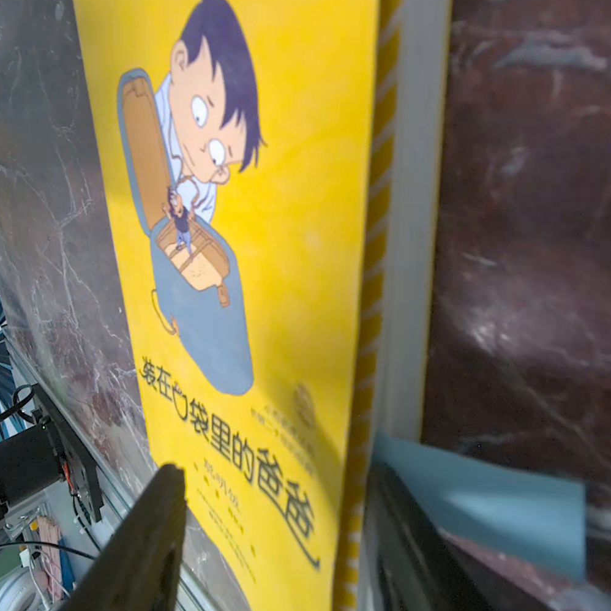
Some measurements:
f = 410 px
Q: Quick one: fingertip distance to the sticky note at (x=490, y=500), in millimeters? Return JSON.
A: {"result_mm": 47}
